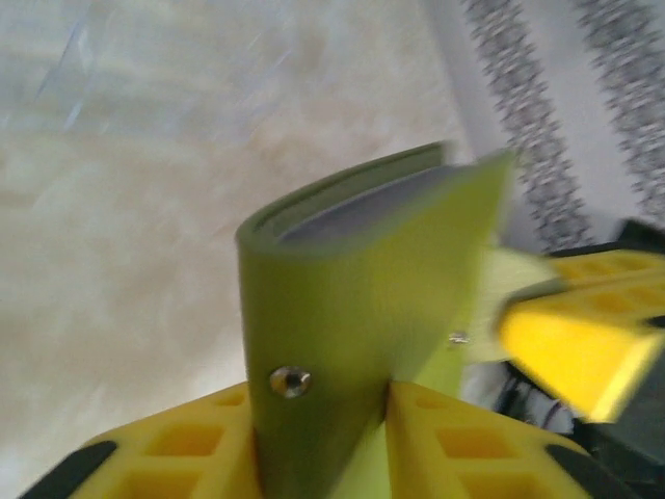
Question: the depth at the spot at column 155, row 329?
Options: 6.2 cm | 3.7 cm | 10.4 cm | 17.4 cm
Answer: 17.4 cm

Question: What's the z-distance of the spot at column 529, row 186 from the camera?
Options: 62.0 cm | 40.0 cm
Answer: 62.0 cm

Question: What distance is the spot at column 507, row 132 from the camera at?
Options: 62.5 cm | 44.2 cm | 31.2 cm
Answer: 62.5 cm

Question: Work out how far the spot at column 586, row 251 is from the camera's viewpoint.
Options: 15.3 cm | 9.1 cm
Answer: 15.3 cm

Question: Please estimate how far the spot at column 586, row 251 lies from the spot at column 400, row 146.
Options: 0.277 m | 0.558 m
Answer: 0.277 m

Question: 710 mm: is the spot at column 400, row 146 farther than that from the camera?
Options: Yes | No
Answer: No

